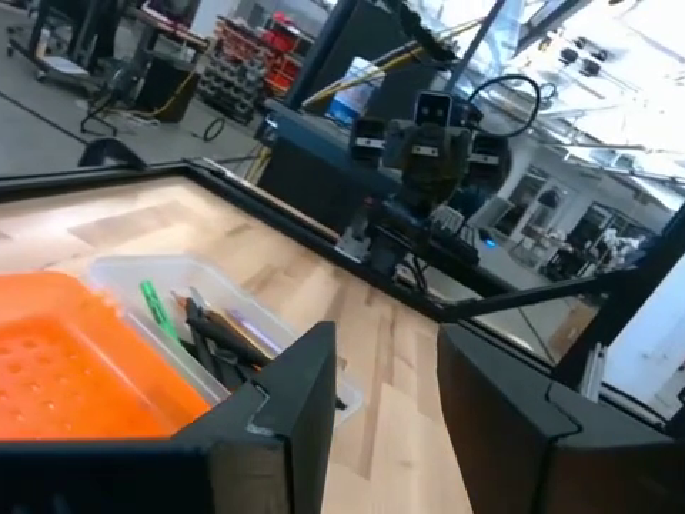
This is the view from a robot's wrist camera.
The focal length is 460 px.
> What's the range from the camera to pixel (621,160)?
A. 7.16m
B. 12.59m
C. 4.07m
C
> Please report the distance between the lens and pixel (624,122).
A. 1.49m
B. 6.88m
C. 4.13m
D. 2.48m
C
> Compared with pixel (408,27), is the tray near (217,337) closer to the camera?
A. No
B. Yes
B
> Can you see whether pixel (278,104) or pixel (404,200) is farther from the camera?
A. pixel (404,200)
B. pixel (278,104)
B
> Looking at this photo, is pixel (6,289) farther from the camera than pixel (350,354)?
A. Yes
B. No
B
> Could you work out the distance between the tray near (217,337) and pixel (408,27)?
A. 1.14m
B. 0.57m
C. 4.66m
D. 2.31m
A
